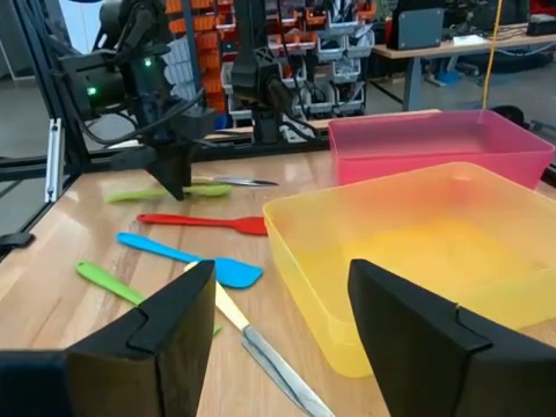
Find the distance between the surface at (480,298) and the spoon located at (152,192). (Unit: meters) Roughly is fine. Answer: About 0.47 m, straight-line.
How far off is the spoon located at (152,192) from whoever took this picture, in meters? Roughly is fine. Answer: Approximately 0.58 m.
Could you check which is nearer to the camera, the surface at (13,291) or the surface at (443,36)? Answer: The surface at (13,291) is closest.
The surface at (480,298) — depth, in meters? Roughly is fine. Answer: The depth is 0.27 m.
